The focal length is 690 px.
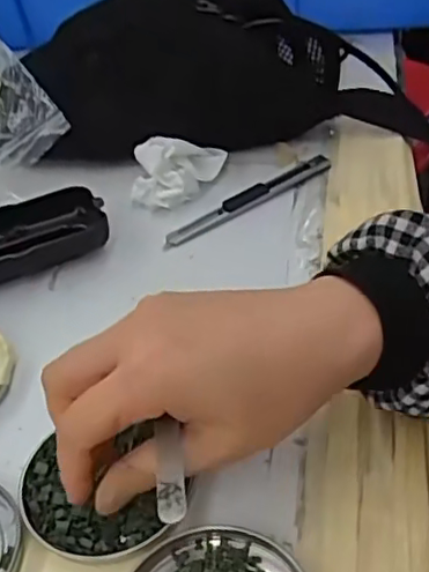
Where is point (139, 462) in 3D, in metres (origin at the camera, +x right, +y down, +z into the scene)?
(-0.031, 0.073, 0.278)

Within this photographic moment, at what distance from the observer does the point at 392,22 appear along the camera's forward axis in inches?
24.43

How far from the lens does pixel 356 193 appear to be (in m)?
0.458

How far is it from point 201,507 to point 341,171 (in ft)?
0.869

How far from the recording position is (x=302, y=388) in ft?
0.855

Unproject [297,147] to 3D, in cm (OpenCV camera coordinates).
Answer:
(6.1, -10.0, 51.4)

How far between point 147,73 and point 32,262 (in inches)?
6.22

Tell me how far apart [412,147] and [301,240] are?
130mm

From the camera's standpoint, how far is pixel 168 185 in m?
0.469

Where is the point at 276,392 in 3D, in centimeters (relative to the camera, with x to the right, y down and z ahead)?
(2.4, 4.0, 25.8)

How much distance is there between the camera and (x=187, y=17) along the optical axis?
0.466 meters

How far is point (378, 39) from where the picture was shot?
64.1 centimetres

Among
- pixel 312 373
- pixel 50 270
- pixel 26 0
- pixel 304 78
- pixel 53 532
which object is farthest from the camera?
pixel 26 0

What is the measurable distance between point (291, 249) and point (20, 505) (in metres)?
0.222

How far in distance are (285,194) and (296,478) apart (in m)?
0.217

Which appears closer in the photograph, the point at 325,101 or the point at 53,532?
the point at 53,532

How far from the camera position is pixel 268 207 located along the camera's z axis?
1.500 feet

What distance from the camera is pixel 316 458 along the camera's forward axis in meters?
0.313

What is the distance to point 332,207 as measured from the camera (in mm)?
451

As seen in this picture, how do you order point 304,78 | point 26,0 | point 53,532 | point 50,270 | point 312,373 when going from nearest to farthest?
1. point 312,373
2. point 53,532
3. point 50,270
4. point 304,78
5. point 26,0

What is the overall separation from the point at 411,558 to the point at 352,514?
0.100 ft

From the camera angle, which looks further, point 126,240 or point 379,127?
point 379,127
